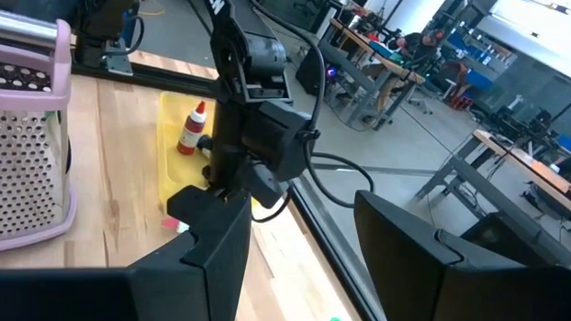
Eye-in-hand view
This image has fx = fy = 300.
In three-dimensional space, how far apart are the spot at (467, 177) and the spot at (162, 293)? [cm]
310.9 cm
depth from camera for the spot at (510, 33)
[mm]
4652 mm
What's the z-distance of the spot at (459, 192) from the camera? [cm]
291.7 cm
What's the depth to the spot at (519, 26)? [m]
4.565 m
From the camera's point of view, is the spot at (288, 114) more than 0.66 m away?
no
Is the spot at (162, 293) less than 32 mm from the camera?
no
